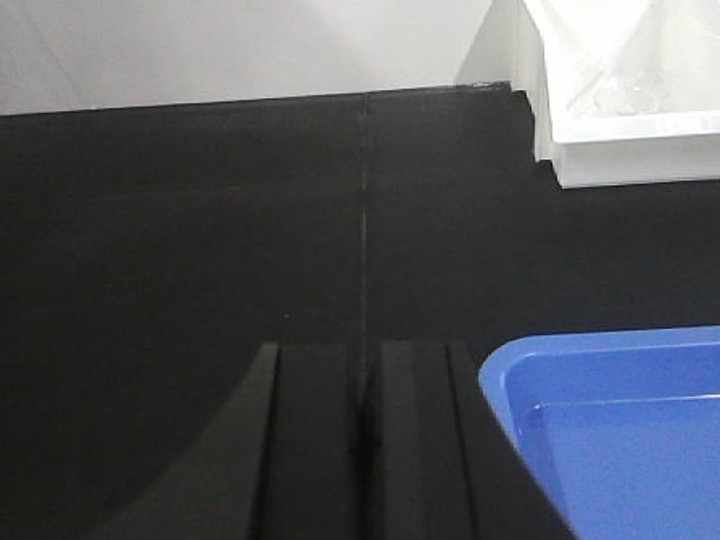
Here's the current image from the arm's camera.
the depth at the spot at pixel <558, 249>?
0.543 metres.

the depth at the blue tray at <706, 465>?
0.396 metres.

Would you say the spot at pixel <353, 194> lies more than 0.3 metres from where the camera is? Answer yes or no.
Yes.

